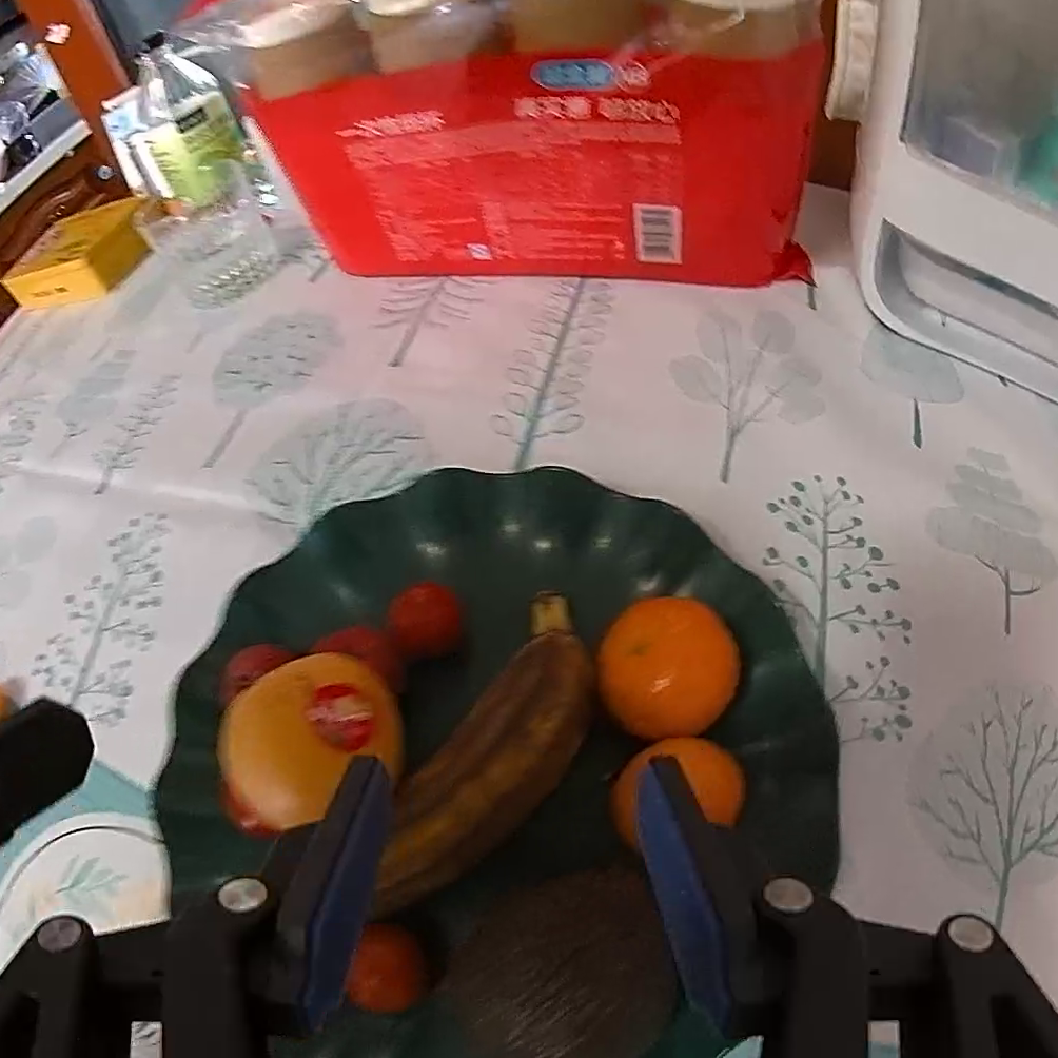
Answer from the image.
When the banana is moved to the avocado, is the motion up or down in the image?
Options: down | up

down

For grasp planning: is the width of the banana less than 2 cm?
Options: No | Yes

No

